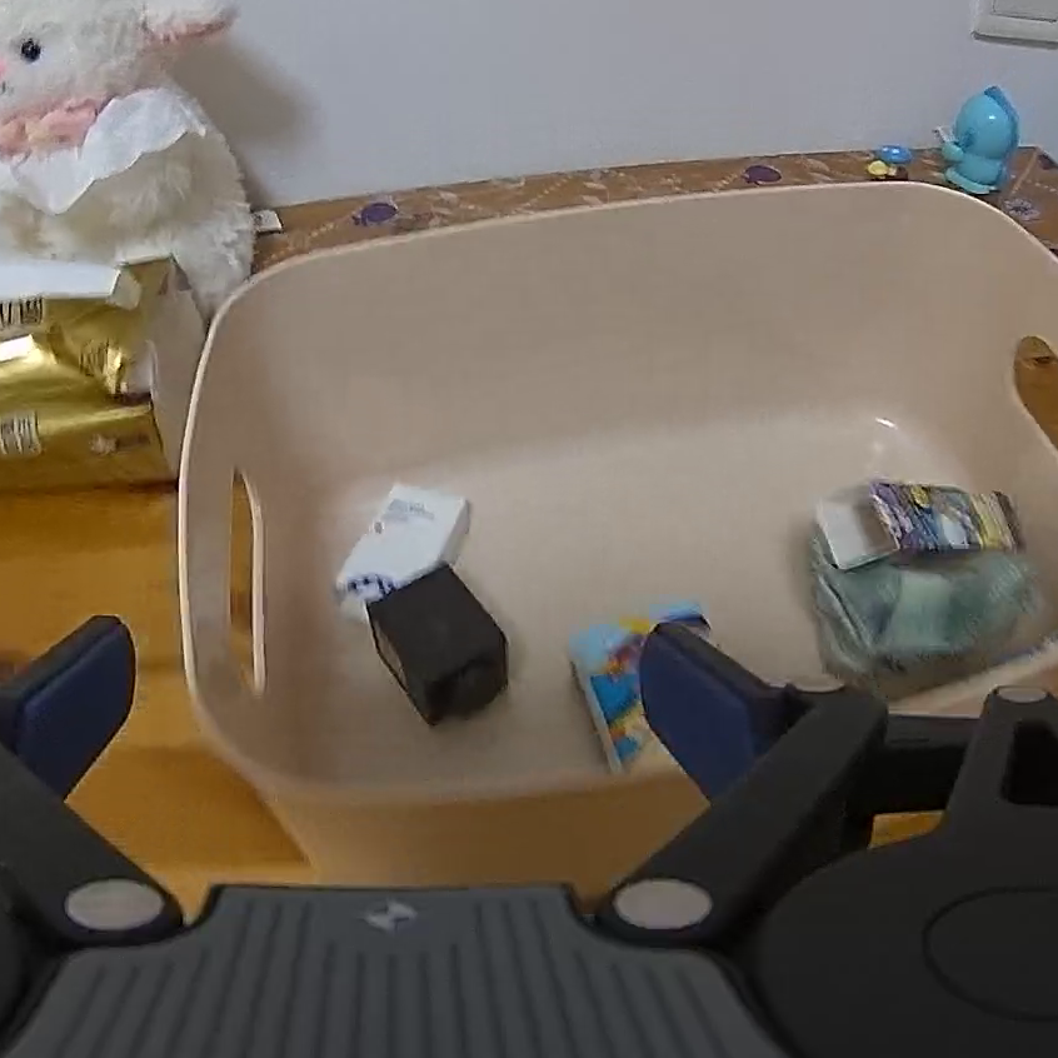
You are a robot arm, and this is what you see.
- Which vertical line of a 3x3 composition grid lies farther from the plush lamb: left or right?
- right
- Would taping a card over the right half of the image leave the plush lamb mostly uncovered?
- yes
